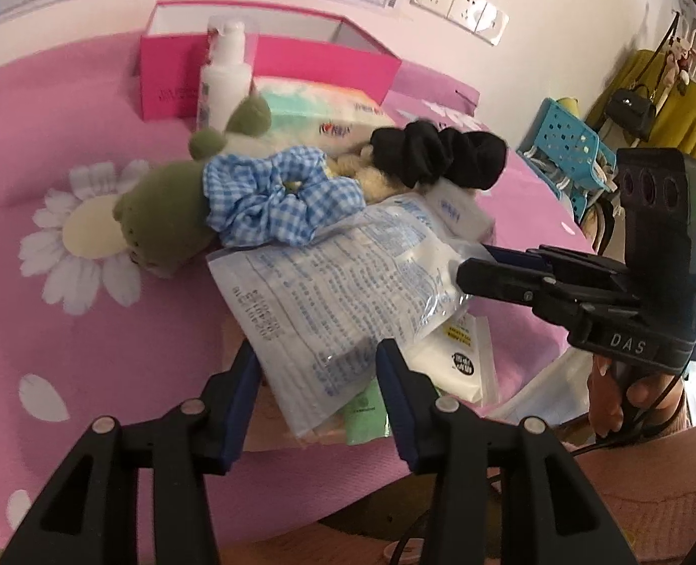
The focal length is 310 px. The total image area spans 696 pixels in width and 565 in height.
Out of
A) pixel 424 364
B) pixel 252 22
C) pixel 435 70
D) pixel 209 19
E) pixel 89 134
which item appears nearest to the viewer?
pixel 424 364

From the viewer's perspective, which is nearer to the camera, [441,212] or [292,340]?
[292,340]

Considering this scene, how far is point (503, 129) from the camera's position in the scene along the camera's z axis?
0.737 metres

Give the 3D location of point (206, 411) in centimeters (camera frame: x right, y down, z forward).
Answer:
(-3.6, 3.4, 7.0)

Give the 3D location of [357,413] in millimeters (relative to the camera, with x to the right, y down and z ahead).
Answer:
(5, 55, 123)

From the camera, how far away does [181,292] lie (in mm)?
155

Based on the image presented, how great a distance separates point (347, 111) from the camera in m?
0.229

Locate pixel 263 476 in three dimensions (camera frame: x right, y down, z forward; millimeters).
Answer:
(-37, 91, 119)

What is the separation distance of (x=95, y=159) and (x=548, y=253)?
353mm

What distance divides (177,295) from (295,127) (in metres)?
0.154

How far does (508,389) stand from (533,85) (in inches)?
33.22

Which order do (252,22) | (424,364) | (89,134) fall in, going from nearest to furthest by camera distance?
(424,364)
(89,134)
(252,22)

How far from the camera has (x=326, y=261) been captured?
0.136 meters

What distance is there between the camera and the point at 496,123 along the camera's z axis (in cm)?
70.8

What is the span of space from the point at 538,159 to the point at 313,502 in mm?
1034

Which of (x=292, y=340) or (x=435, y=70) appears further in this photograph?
(x=435, y=70)

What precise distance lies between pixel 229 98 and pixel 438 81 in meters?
0.500

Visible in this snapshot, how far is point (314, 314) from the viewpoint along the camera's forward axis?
0.400 ft

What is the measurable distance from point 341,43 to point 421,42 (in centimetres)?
19.9

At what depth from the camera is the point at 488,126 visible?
0.705 m

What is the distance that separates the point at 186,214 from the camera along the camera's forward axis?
4.91 inches

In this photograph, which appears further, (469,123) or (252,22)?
(469,123)

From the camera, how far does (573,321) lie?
10.5 cm
